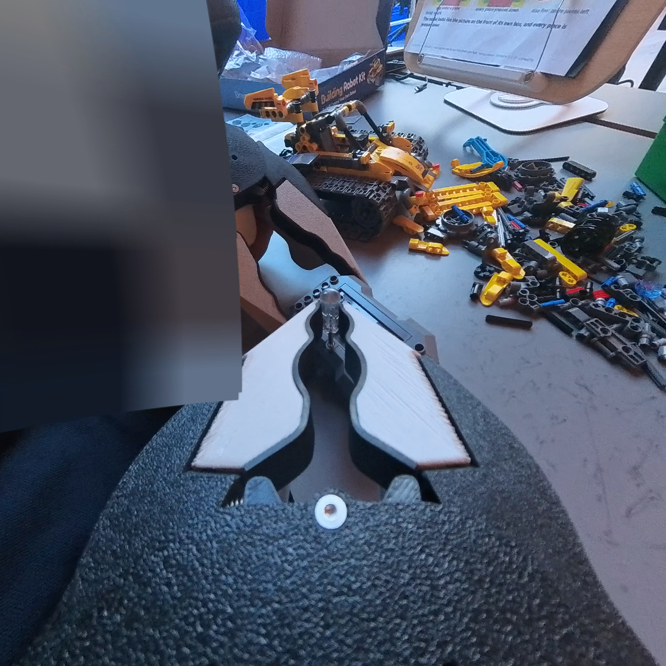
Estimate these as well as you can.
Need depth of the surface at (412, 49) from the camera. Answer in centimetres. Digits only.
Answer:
46.1
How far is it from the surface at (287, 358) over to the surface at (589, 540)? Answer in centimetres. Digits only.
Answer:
17.0
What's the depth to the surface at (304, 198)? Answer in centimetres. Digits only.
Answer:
20.7
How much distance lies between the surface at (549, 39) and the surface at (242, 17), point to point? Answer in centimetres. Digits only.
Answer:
64.0
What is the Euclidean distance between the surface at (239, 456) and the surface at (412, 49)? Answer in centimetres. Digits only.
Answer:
65.3
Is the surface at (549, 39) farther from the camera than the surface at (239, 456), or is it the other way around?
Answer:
surface at (549, 39)
